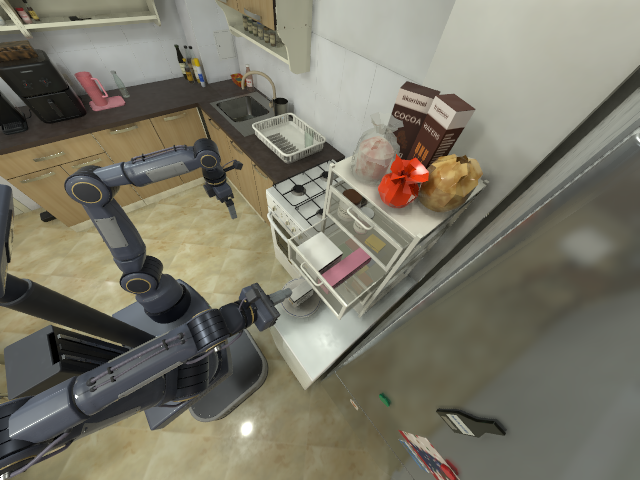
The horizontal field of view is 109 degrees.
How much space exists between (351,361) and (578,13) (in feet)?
2.941

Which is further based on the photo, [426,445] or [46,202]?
[46,202]

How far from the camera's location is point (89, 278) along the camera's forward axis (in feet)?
6.412

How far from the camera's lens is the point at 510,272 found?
0.185 metres

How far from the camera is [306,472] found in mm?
1387

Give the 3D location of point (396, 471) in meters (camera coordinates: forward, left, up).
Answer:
(1.007, -0.337, -1.019)

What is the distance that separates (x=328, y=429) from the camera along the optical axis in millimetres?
1511

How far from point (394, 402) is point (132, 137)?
8.556 ft

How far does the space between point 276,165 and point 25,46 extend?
1770 millimetres

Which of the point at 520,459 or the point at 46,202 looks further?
the point at 46,202

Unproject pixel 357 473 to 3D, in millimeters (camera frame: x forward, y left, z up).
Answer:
(1402, -230, -1432)

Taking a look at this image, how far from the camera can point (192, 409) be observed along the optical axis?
51.86 inches

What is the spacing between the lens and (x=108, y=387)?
39.0cm

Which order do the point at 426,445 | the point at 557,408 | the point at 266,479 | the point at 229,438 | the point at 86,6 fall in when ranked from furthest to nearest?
the point at 86,6, the point at 229,438, the point at 266,479, the point at 426,445, the point at 557,408

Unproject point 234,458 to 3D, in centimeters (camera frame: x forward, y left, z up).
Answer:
(139.6, 52.2, -133.4)

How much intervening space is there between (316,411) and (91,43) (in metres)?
3.309

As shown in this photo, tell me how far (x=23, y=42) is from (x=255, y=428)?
2.962m

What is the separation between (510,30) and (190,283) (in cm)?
230.9

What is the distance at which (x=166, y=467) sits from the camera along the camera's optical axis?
1.351 m

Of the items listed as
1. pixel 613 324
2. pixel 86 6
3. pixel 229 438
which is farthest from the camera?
pixel 86 6

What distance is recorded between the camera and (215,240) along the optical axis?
89.50 inches

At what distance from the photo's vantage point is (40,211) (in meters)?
2.301

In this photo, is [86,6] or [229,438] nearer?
[229,438]
